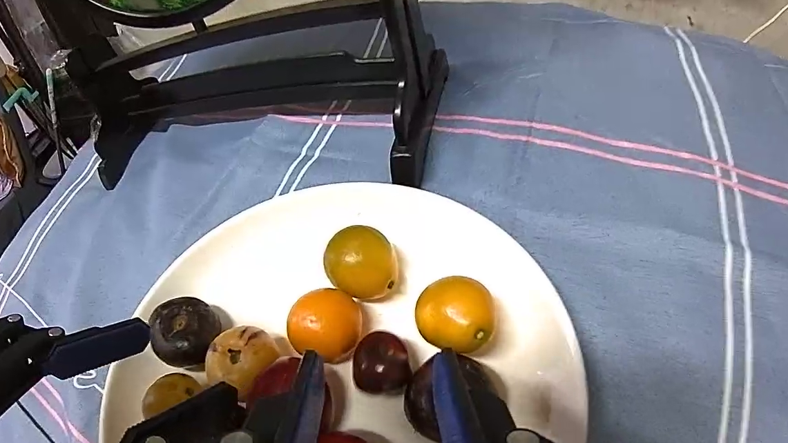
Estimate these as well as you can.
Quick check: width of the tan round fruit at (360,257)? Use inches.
Roughly 1.5 inches.
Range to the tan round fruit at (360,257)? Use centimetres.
Its depth is about 21.5 centimetres.
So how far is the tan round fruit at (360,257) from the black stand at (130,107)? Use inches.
Around 14.4 inches.
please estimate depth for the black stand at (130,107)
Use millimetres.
About 397 millimetres from the camera.
